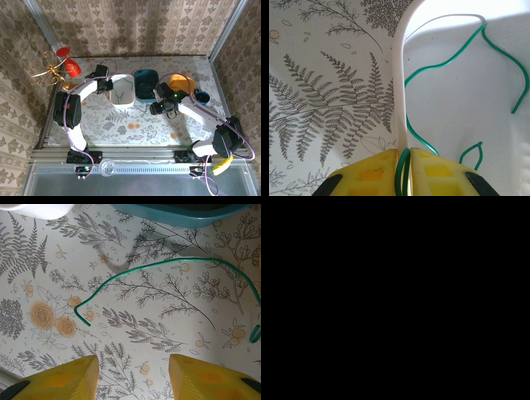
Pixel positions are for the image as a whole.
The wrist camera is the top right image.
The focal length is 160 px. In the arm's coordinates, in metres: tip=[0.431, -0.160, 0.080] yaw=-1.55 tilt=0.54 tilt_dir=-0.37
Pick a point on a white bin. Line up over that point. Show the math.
White bin: at (400, 81)
Spot straight below the gripper: (404, 156)
Offset right in the image ≈ -0.003 m
Offset up in the image ≈ 0.043 m
Image right, in the arm's axes = (cos(yaw), sin(yaw)) = (cos(-1.55), sin(-1.55)) = (0.021, -1.000)
Image up, in the arm's axes = (-sin(yaw), cos(yaw)) = (1.000, 0.021)
Move = offset right × image right + offset up × image up = -0.003 × (0.021, -1.000) + 0.043 × (1.000, 0.021) = (0.043, 0.004) m
Target = tip + move = (0.431, -0.160) + (0.043, 0.004) = (0.474, -0.156) m
Distance to move = √(0.043² + 0.004²) = 0.043 m
Lined up before the move (within 0.02 m)? 0.043 ≥ 0.02, so no
